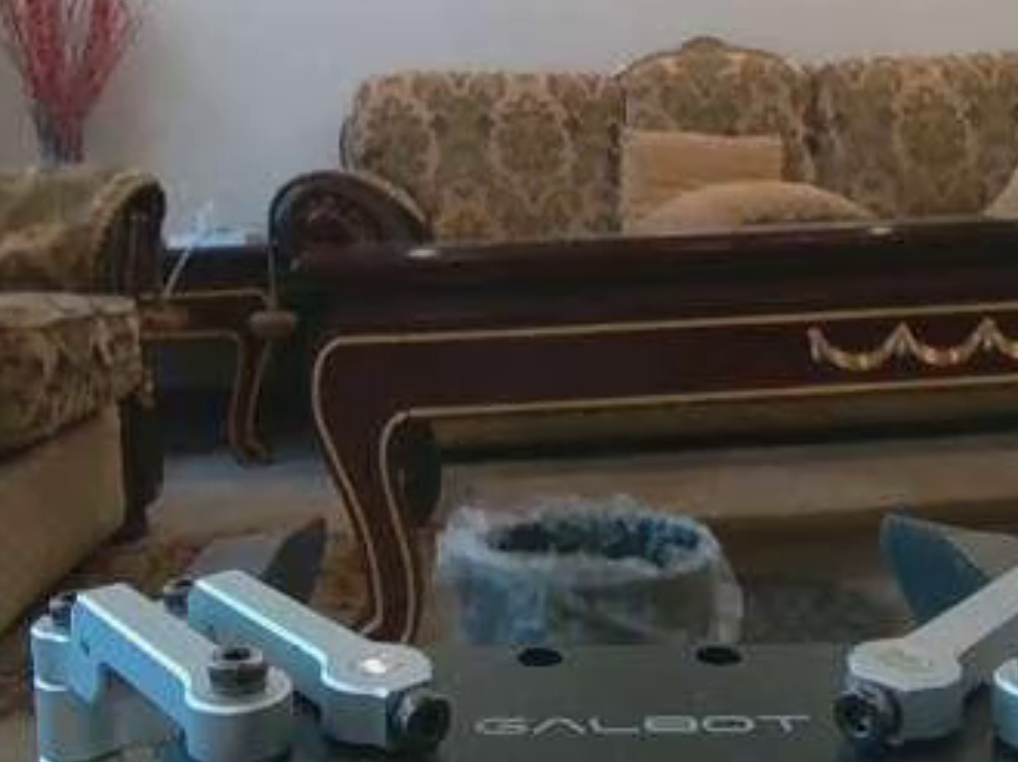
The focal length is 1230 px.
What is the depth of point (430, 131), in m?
3.368
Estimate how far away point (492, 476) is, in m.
2.641
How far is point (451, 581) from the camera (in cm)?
101.0
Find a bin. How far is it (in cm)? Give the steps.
Position in the image: (529, 578)
Opposite edges: (439, 581), (729, 566)
Size in pixels = √((729 - 439)² + (581 - 566)²) = 290 px
Actual size ≈ 24.1 cm
Depth = focal length × actual size / size in pixels = 1230 × 24.1 / 290 = 102.2 cm
